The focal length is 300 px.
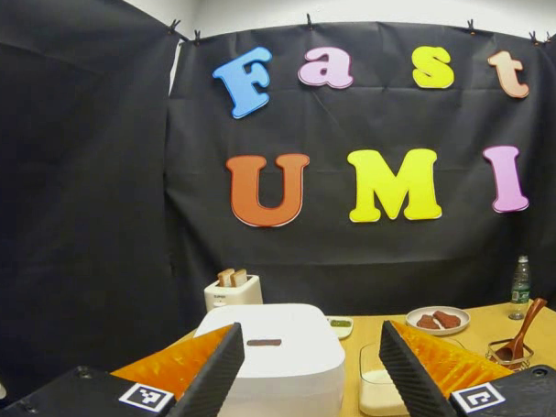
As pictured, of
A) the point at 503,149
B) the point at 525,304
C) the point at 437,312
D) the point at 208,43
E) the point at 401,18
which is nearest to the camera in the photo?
the point at 525,304

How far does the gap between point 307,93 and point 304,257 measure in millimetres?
723

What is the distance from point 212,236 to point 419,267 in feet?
2.555

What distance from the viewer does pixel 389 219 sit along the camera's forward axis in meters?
0.983

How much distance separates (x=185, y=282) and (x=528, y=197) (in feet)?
4.681

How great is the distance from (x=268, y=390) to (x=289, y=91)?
3.687 ft

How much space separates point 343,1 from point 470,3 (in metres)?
0.725

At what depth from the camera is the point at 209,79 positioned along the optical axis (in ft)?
3.847

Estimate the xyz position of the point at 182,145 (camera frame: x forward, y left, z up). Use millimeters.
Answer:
(1133, 398, 288)

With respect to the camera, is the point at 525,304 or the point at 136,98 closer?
the point at 525,304

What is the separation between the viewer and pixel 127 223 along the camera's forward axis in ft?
3.090

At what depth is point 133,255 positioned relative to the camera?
3.105ft

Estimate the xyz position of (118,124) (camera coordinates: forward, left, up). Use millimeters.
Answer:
(906, 590, 332)

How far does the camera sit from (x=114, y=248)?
879mm

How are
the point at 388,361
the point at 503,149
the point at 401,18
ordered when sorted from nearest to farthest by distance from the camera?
the point at 388,361
the point at 503,149
the point at 401,18

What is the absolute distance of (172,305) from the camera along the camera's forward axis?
1.064 meters

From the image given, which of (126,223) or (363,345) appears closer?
(363,345)

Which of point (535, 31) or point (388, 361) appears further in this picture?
point (535, 31)

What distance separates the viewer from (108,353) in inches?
30.15

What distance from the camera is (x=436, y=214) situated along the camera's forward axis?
3.066 feet

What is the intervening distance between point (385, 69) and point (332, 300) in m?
1.043

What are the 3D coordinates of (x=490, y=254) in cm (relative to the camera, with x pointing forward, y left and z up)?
(86.3, -77.7, -20.4)

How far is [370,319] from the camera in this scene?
0.829 metres
